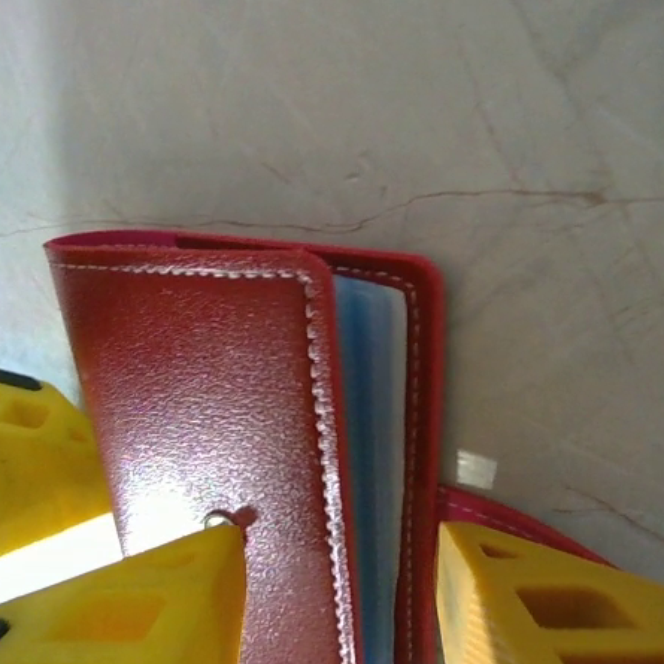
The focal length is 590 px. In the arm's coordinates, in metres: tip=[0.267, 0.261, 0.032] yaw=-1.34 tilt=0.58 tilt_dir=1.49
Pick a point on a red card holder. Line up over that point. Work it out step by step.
Red card holder: pixel (205, 348)
Going straight down, the gripper lands at: (352, 542)
Offset right in the picture ≈ -0.026 m
Offset up in the picture ≈ 0.031 m
Picture right, in the arm's axes = (cos(yaw), sin(yaw)) = (cos(-1.34), sin(-1.34)) = (0.229, -0.973)
Picture up, in the arm's axes = (-sin(yaw), cos(yaw)) = (0.973, 0.229)
Move = offset right · picture right + offset up · picture up = -0.026 · (0.229, -0.973) + 0.031 · (0.973, 0.229) = (0.024, 0.032) m
Target = tip + move = (0.267, 0.261) + (0.024, 0.032) = (0.291, 0.293) m
Length of the move = √(0.024² + 0.032²) = 0.040 m
Lined up to begin with (within 0.02 m)? 0.040 ≥ 0.02, so no
